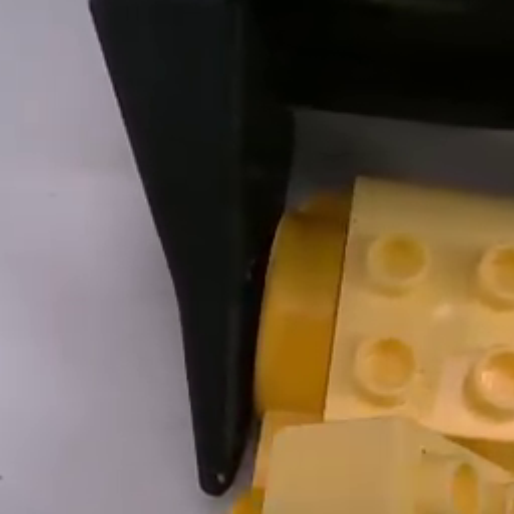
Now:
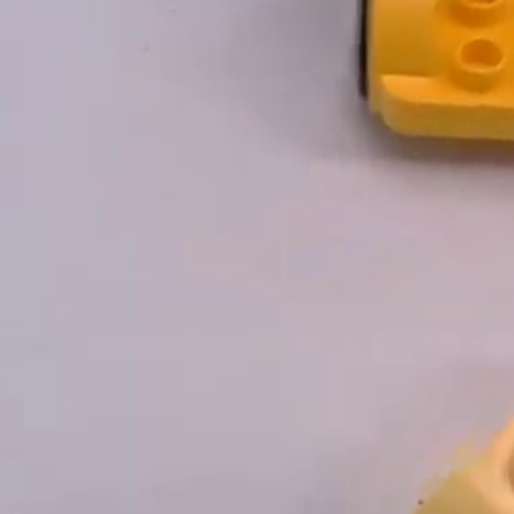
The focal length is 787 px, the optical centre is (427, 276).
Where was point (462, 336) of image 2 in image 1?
out of view
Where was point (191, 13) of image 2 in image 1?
[4, 473]
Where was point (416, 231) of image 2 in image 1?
out of view
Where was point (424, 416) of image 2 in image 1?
out of view
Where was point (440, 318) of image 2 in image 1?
out of view
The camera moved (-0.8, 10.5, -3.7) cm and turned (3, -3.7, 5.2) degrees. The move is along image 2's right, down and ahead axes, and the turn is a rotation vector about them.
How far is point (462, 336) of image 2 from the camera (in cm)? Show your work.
Match in image 1: out of view, so can't triangulate
Depth by eye ~ 13.8 cm
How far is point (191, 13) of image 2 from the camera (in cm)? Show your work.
Match in image 1: (4, 473)
Lens distortion: small
With the camera's turn undone = (4, 473) rotated by (-3, 3.7, -5.2) degrees = (82, 545)
Disparity in y = 545 - 13 = 532 px
Pixels from centre = 545 - 276 = 269 px
Depth = (focal length * move down - pixels from centre * move ahead) / disparity = (787 * 10.5 - 269 * (-3.7)) / 532 = (8263.5 - (-995.3)) / 532 = 9258.8 / 532 = 17.4 cm
